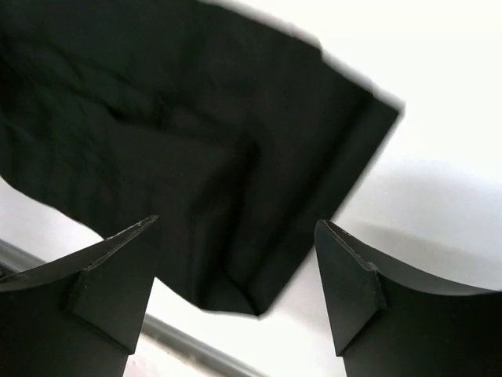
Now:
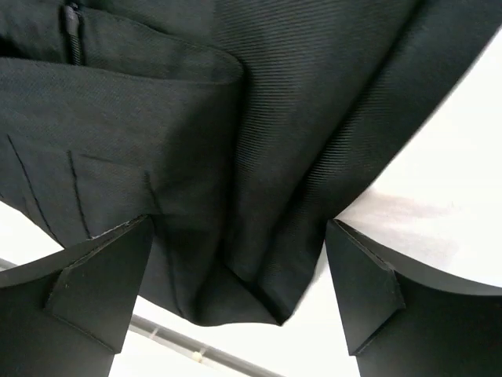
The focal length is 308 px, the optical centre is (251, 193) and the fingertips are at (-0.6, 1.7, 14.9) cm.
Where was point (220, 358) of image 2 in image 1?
[210, 362]
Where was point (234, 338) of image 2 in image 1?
[226, 336]
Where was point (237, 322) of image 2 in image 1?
[228, 311]
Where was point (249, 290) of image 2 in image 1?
[238, 288]
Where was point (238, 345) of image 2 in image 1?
[230, 344]
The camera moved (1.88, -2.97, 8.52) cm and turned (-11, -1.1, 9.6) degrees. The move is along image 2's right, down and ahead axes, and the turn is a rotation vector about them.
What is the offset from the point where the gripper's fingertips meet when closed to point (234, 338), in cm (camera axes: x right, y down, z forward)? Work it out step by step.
In image 1: (226, 336)
Lens distortion: small
With the camera's turn undone = (226, 336) rotated by (11, 1.1, -9.6) degrees = (251, 271)
Parallax in y = 271 - 338 = -67 px
Pixels from centre = 271 - 193 = 78 px
Depth = (focal length · move down - pixels from centre · move ahead) / parallax = (308 · (-2.97) - 78 · 8.52) / (-67) = (-914.76 - 664.56) / (-67) = -1579.32 / (-67) = 23.6 cm
Right of the camera = (x - centre x) · depth / focal length = (234 - 251) · 23.6 / 308 = -1.3 cm
Down from the camera = (y - centre y) · depth / focal length = (338 - 193) · 23.6 / 308 = 11.1 cm
Offset = (right, down, depth) - fingertips = (-1.3, 11.1, 23.6) - (-0.6, 1.7, 14.9) = (-0.7, 9.4, 8.7) cm
Between the fingers? no
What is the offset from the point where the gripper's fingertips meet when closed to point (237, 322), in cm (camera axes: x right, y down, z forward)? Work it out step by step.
In image 1: (228, 311)
Lens distortion: small
With the camera's turn undone = (228, 311) rotated by (11, 1.1, -9.6) degrees = (249, 249)
Parallax in y = 249 - 322 = -73 px
Pixels from centre = 249 - 193 = 56 px
Depth = (focal length · move down - pixels from centre · move ahead) / parallax = (308 · (-2.97) - 56 · 8.52) / (-73) = (-914.76 - 477.12) / (-73) = -1391.88 / (-73) = 19.1 cm
Right of the camera = (x - centre x) · depth / focal length = (237 - 251) · 19.1 / 308 = -0.9 cm
Down from the camera = (y - centre y) · depth / focal length = (322 - 193) · 19.1 / 308 = 8.0 cm
Offset = (right, down, depth) - fingertips = (-0.9, 8.0, 19.1) - (-0.6, 1.7, 14.9) = (-0.3, 6.3, 4.2) cm
Between the fingers? no
